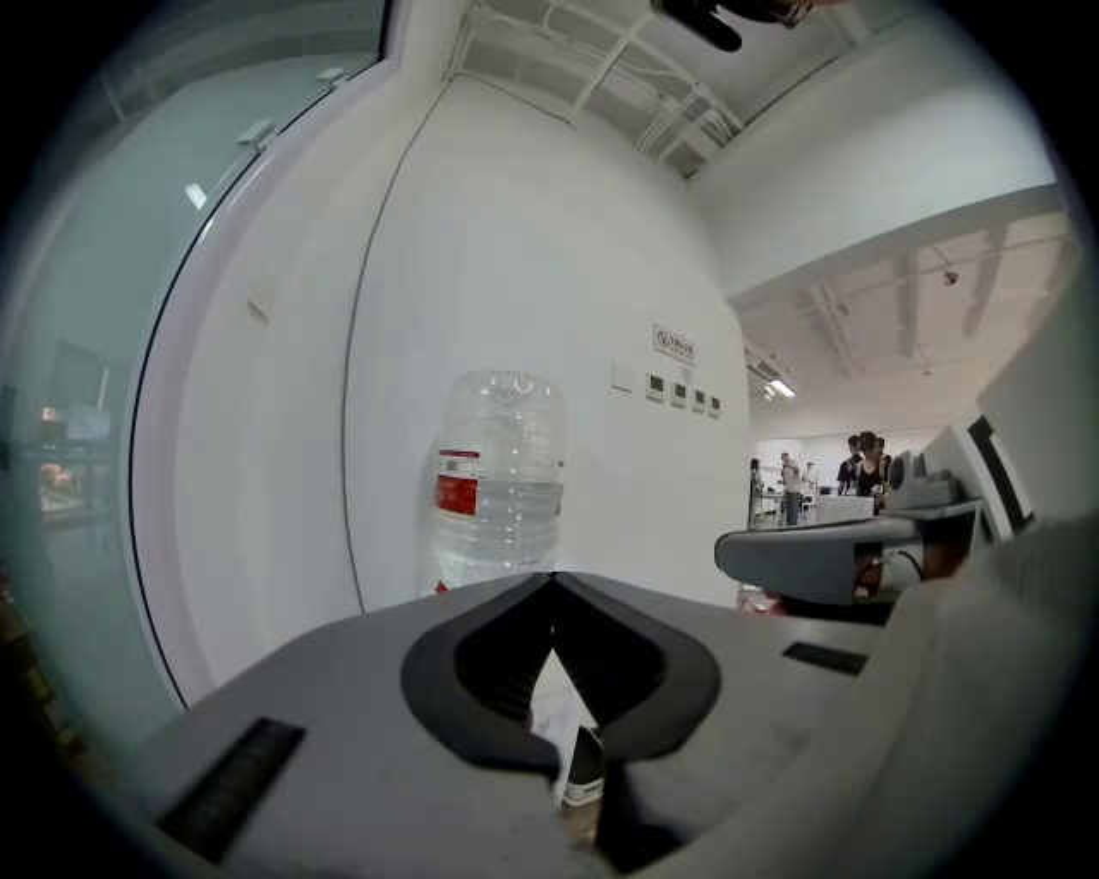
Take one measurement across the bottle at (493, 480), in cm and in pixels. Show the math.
Real size: about 23.6 cm
Endpoints: (434, 478), (563, 483)
Apparent size = sqrt((563 - 434)^2 + (483 - 478)^2) = 129 px
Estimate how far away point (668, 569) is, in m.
0.93
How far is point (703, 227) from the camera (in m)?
1.33
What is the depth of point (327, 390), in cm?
48.1
